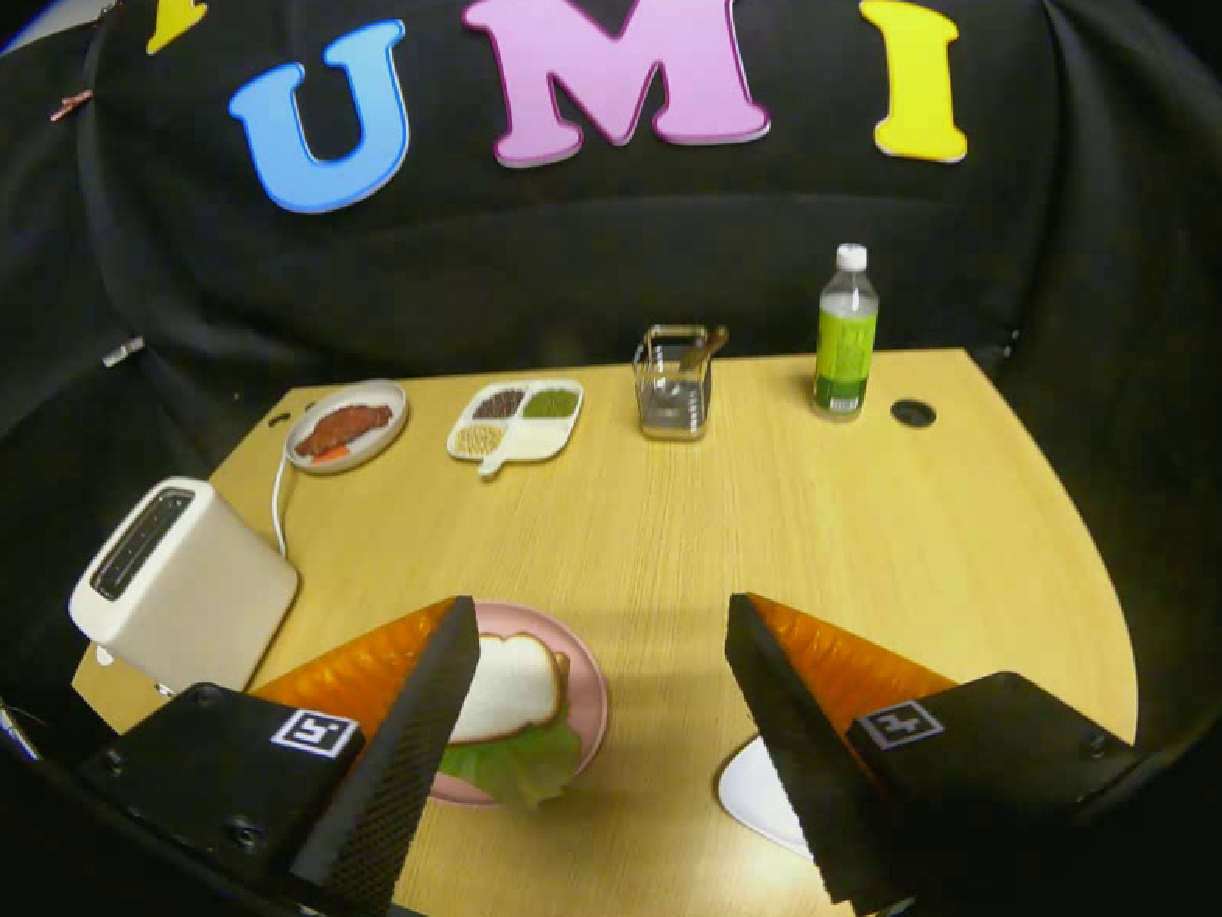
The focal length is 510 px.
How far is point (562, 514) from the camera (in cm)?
48.7
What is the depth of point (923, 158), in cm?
51.6
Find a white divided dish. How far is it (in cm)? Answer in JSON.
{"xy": [516, 422], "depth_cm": 61.1}
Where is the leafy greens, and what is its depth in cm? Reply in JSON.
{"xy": [516, 762], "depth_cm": 26.3}
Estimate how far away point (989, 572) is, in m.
0.33
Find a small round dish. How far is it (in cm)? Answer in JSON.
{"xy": [346, 427], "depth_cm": 66.3}
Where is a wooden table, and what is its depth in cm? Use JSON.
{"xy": [687, 531], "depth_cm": 44.4}
